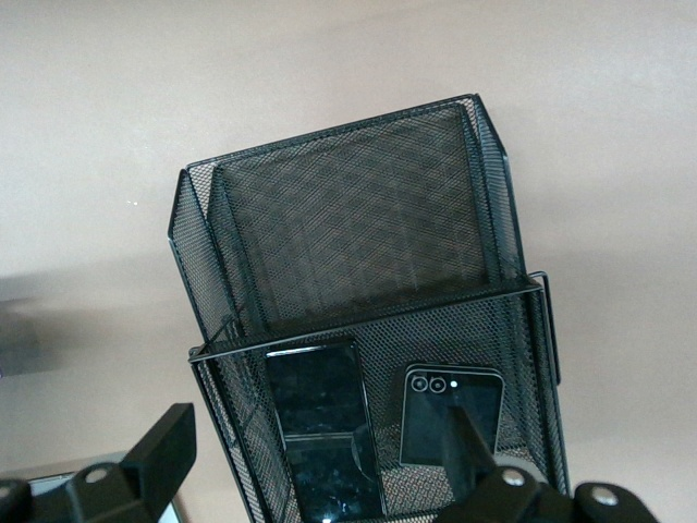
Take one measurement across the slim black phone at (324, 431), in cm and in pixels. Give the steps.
Physical size ≈ 7.1 cm
Opposite edges: (281, 439), (369, 424)
Size in the image = √((369 - 281)² + (439 - 424)²) = 89 px
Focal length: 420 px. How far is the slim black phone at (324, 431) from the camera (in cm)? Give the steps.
Depth = focal length × physical size / size in the image = 420 × 7.1 / 89 = 33.5 cm
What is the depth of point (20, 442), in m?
0.51
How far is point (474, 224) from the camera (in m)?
0.42
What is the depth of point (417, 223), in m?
0.42
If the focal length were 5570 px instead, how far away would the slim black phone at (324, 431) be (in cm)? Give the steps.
Depth = focal length × physical size / size in the image = 5570 × 7.1 / 89 = 444.3 cm
